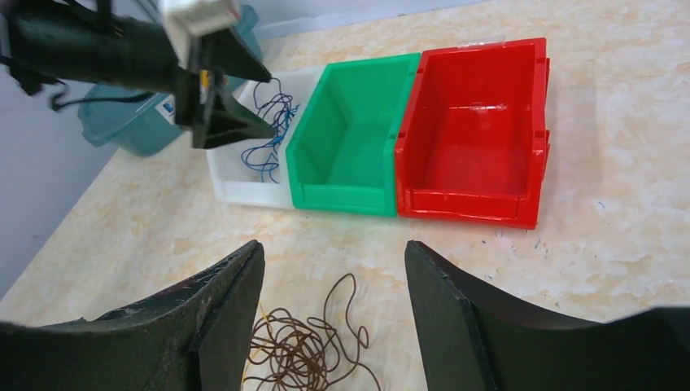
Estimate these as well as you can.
<question>Which half of the frame is the better place to drop a tool that must not touch the part of the shallow white plastic bin at pixel (240, 189), left or right? Format: JSON</question>
<answer>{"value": "right"}</answer>
<question>For the shallow white plastic bin at pixel (240, 189) to come early in a sideways sweep across the picture, which side should the sweep start on, right or left? Format: JSON</question>
<answer>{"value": "left"}</answer>
